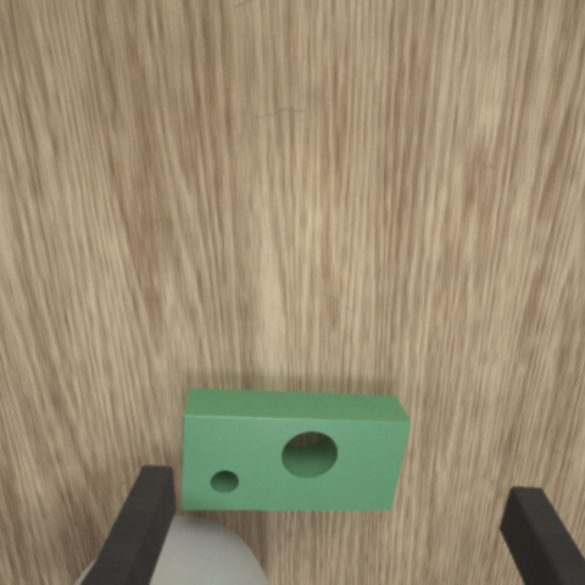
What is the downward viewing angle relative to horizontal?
approx. 70 deg
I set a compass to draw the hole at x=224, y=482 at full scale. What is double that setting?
approx. 13mm
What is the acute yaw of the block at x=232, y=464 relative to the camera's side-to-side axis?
approx. 6 deg
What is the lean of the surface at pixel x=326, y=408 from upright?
approx. 0 deg
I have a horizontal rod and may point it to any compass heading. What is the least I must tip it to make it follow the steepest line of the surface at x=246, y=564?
approx. 74 deg
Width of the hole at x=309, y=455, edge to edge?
approx. 26mm
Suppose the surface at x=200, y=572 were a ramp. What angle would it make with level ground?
approx. 83 deg
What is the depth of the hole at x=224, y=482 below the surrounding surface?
approx. 13mm
